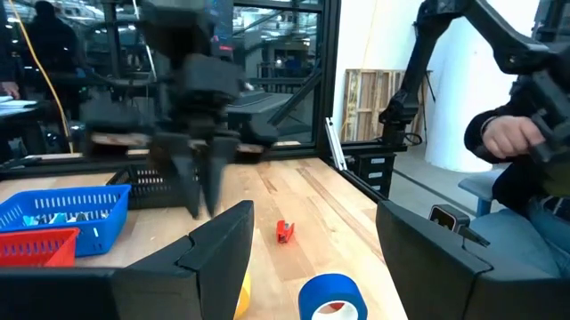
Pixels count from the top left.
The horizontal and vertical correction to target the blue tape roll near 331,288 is 3.0 centimetres right and 14.4 centimetres down.
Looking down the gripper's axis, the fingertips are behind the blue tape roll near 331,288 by 11.2 centimetres.
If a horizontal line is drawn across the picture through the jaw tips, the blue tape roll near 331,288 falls below it.
